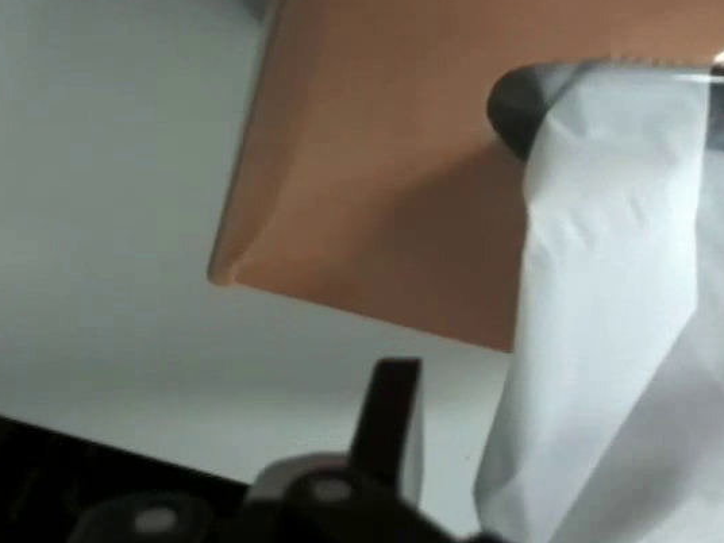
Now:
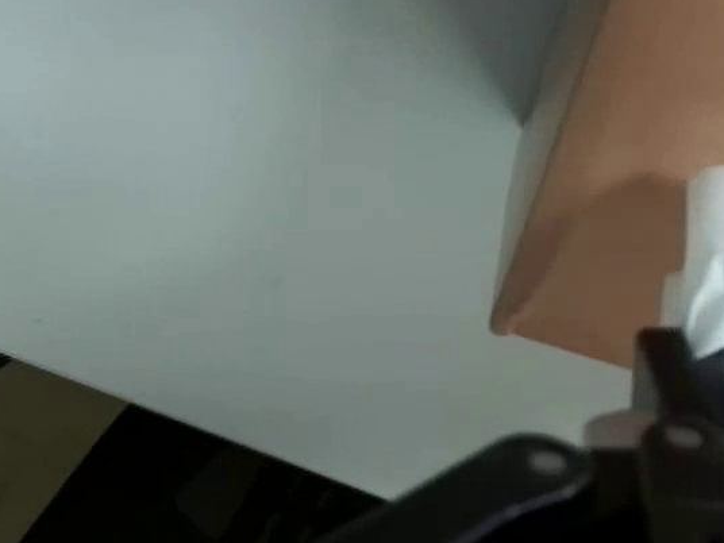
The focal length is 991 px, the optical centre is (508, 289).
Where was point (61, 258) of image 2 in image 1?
out of view
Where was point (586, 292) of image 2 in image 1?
[319, 238]
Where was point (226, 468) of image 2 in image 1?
out of view
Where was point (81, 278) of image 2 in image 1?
out of view
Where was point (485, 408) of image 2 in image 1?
[253, 353]
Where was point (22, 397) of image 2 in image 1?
out of view
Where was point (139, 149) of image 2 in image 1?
out of view
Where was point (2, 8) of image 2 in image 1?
out of view
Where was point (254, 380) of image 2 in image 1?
out of view
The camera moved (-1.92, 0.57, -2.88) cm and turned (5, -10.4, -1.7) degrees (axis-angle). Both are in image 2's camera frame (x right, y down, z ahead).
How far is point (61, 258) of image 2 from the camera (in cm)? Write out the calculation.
Match in image 1: out of view, so can't triangulate
Estimated depth ≈ 38.8 cm
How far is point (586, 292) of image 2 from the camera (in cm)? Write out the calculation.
Match in image 1: (319, 238)
Lens distortion: small
Without the rotation = (319, 238) rotated by (-5, 10.4, 1.7) degrees = (502, 322)
Shift in x = 502 - 586 = -84 px
Pixels from centre = 502 - 508 = -6 px
Depth = (focal length × move right - pixels from centre × move ahead) / shift = (991 × (-1.92) - (-6) × (-2.88)) / (-84) = (-1902.72 - 17.28) / (-84) = -1920 / (-84) = 22.9 cm
